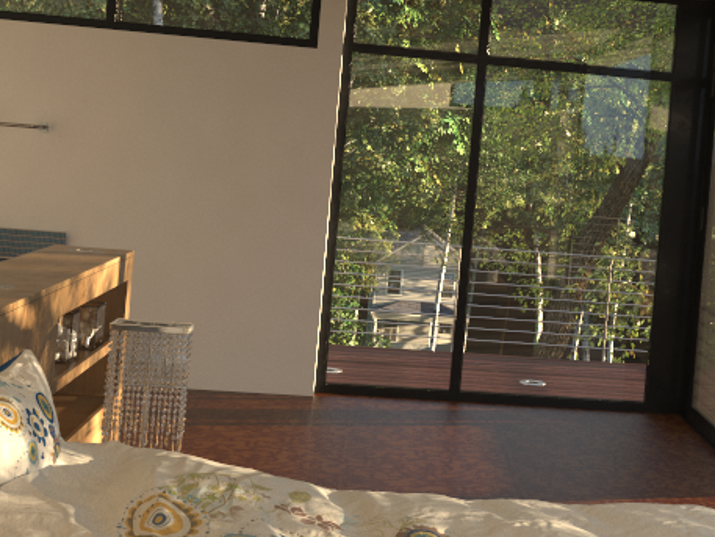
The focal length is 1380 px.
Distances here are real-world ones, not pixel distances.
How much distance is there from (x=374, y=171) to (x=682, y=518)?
15.8 ft

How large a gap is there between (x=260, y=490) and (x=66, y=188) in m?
4.98

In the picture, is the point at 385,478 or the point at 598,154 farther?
the point at 598,154

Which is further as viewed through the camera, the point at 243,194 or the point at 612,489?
the point at 243,194

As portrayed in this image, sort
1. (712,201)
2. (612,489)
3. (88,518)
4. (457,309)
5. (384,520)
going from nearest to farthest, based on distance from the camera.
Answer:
(88,518)
(384,520)
(612,489)
(712,201)
(457,309)

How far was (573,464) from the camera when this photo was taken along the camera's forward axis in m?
6.76

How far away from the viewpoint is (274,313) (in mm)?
8092

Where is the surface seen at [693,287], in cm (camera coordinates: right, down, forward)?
(200, 12, 812)

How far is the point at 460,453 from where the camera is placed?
687cm

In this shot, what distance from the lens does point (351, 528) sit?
3.34m

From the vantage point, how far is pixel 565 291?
8150 millimetres

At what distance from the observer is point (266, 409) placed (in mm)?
7687

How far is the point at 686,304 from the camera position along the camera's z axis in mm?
8134

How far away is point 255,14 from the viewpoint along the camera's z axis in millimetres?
8021

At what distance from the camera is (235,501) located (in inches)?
127

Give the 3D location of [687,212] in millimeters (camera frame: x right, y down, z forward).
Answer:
(1955, -324, 8081)

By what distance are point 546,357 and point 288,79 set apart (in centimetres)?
221

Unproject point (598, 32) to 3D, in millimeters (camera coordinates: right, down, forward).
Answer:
(1408, -1390, 8001)

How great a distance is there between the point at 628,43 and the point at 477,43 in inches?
35.2

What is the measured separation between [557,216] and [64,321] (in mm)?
3825

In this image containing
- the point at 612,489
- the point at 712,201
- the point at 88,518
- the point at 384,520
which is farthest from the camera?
the point at 712,201

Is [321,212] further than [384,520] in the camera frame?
Yes

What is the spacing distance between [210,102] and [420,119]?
1186mm
